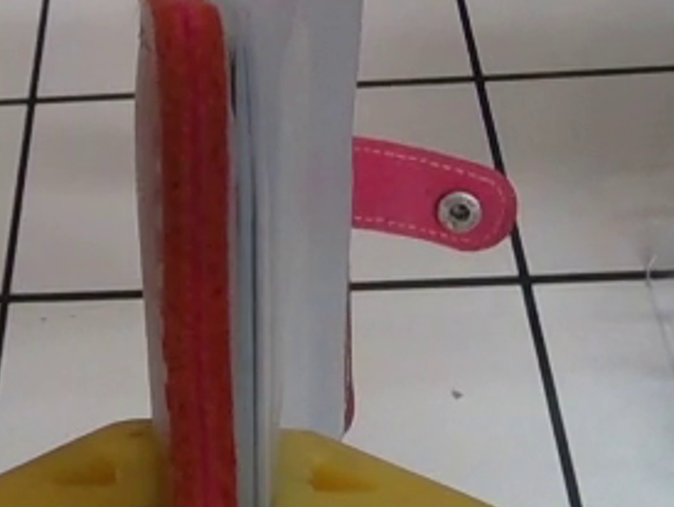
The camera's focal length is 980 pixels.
Are the camera and the spot at pixel (x=65, y=18) separated by more than 1000 millimeters?
A: Yes
B: No
Answer: B
Tell which is farther away: the spot at pixel (x=129, y=45) or the spot at pixel (x=493, y=427).
A: the spot at pixel (x=129, y=45)
B: the spot at pixel (x=493, y=427)
Answer: A
What distance separates the spot at pixel (x=456, y=407) from the spot at pixel (x=65, y=18)?
A: 478 millimeters
B: 1691 millimeters
C: 899 millimeters
D: 254 millimeters
Answer: D
I need to know: is the spot at pixel (x=640, y=77) over 270 millimeters from the camera?
A: Yes
B: No
Answer: A
what depth is the spot at pixel (x=672, y=230) at
A: 398 millimeters
B: 1721 millimeters
C: 1057 millimeters
D: 648 millimeters
Answer: A
Quick one: depth of the spot at pixel (x=456, y=407)?
A: 992 millimeters
B: 596 millimeters
C: 358 millimeters
Answer: C
